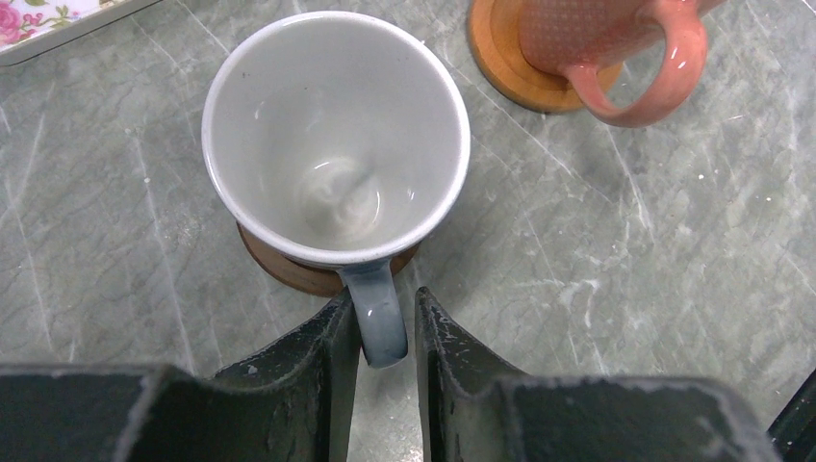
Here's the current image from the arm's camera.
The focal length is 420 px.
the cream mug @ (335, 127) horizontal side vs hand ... left
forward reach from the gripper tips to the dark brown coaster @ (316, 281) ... 0.8 in
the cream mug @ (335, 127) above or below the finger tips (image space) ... above
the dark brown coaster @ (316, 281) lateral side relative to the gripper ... left
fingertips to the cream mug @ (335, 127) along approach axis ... 1.7 in
